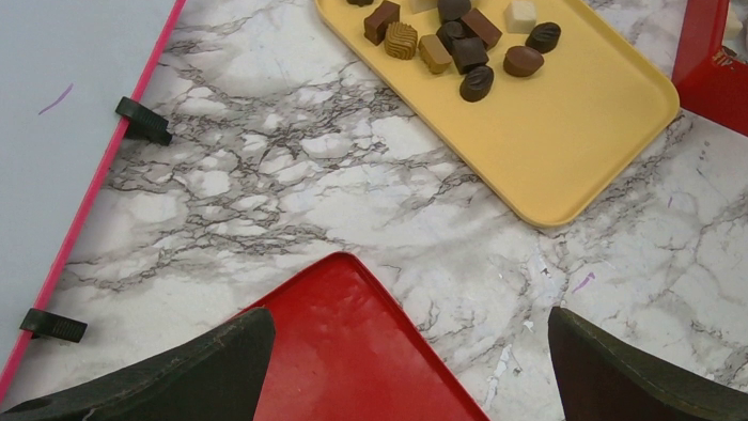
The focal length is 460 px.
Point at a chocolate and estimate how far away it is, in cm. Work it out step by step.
Pixel: (479, 79)
Edges: (462, 98), (491, 69)
Size in the image = sqrt((491 - 462)^2 + (98 - 69)^2) = 41 px
Real size ≈ 3.5 cm
Depth = focal length * real size / size in the image = 460 * 3.5 / 41 = 39.3 cm
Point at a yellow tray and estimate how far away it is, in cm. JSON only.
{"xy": [548, 138], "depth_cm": 41.1}
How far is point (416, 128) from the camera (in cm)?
39.3
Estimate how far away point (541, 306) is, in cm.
36.5
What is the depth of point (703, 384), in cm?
8.6
